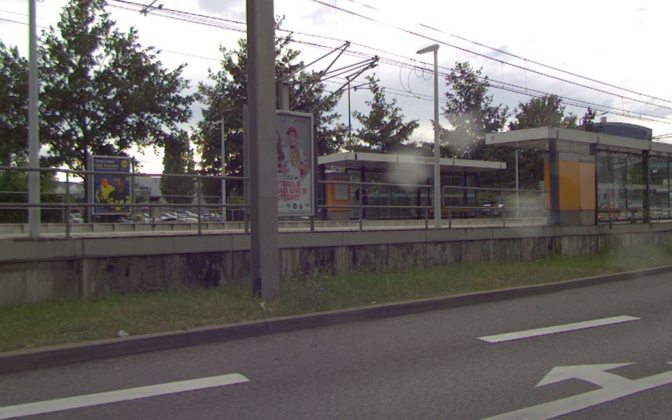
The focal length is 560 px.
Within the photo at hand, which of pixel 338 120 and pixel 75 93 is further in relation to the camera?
pixel 338 120

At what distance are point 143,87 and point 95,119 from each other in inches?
137

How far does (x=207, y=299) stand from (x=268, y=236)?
1350 millimetres

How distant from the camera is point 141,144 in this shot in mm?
32678

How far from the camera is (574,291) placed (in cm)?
981

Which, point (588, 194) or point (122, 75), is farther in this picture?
point (122, 75)

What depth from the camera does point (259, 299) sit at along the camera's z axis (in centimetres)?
729

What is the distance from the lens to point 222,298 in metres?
7.15

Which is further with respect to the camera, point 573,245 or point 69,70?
point 69,70

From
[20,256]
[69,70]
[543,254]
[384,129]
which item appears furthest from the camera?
[384,129]

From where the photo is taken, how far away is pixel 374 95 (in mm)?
45510

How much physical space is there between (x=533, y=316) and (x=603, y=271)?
527 cm

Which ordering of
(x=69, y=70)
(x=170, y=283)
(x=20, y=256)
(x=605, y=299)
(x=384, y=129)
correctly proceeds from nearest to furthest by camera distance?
1. (x=20, y=256)
2. (x=170, y=283)
3. (x=605, y=299)
4. (x=69, y=70)
5. (x=384, y=129)

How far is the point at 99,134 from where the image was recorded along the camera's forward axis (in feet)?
100.0

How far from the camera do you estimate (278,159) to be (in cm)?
993

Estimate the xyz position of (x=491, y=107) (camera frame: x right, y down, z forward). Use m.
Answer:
(14.57, -9.28, 53.29)

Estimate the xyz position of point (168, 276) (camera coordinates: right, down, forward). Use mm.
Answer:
(-2594, 977, 8435)

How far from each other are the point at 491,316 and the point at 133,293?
482cm

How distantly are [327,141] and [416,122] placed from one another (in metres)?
9.63

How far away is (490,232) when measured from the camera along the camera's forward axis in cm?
1382

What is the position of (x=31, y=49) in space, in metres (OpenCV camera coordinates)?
(-4.06, -2.05, 7.18)

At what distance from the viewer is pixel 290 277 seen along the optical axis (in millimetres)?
8916

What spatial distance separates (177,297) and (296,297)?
1550 mm
